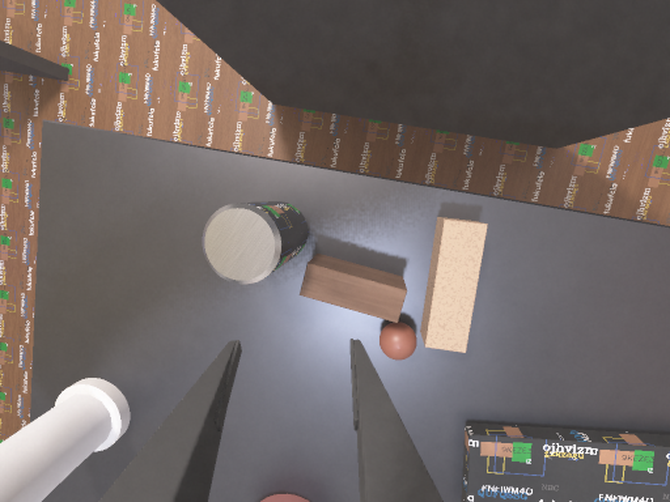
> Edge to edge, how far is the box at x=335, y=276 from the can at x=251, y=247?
16 millimetres.
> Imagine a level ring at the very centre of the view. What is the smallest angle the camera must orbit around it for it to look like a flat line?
79°.
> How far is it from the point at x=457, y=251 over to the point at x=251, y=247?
190 millimetres.
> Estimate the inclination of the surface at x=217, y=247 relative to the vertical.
90°.
